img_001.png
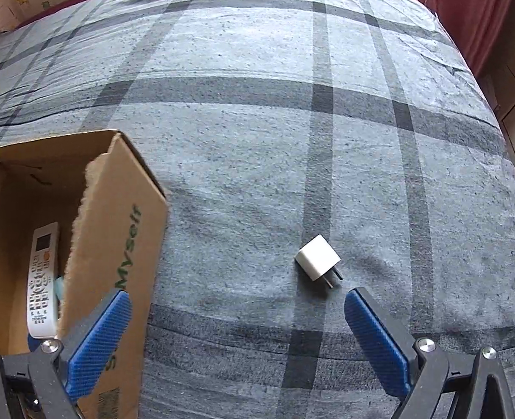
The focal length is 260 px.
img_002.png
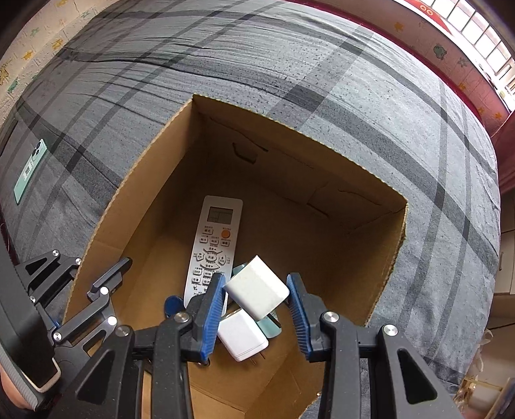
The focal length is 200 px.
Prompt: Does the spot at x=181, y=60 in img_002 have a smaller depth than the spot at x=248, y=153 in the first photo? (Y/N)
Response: N

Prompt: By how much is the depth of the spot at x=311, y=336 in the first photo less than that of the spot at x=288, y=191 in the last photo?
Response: 3.1 cm

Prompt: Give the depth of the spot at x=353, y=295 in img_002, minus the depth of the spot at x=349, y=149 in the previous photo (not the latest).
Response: -12.6 cm

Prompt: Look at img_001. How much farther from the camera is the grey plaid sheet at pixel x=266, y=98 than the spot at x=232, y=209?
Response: about 5.7 cm

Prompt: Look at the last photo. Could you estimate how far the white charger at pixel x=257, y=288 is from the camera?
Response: about 11.0 cm

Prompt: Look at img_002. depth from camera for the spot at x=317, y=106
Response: about 30.0 cm

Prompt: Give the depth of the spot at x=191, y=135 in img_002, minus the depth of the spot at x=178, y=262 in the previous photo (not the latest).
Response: -4.6 cm

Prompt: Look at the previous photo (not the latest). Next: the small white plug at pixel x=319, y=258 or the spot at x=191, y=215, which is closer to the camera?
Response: the small white plug at pixel x=319, y=258

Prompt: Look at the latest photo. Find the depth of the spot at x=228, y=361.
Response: about 19.3 cm

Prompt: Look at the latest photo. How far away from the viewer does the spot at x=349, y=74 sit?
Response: about 33.6 cm

